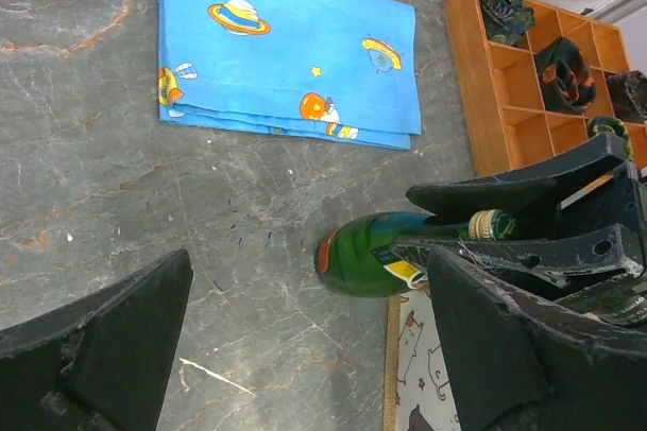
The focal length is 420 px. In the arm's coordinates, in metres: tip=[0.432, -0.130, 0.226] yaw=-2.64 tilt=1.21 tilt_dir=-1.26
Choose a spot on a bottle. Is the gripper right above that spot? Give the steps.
Bottle: at (355, 261)
Spot straight below the gripper: (192, 295)
Gap right in the picture ~ 0.106 m
Gap up in the picture ~ 0.023 m
Picture right, in the arm's axes = (cos(yaw), sin(yaw)) = (cos(-2.64), sin(-2.64)) = (-0.877, -0.481)
Picture up, in the arm's axes = (-sin(yaw), cos(yaw)) = (0.481, -0.877)
Move = gap right * picture right + gap up * picture up = 0.106 * (-0.877, -0.481) + 0.023 * (0.481, -0.877) = (-0.082, -0.071) m
Target = tip + move = (0.432, -0.130) + (-0.082, -0.071) = (0.350, -0.201) m
Length of the move = sqrt((-0.082)**2 + (-0.071)**2) = 0.108 m
Lined up (within 0.02 m)? 0.108 >= 0.02, so no
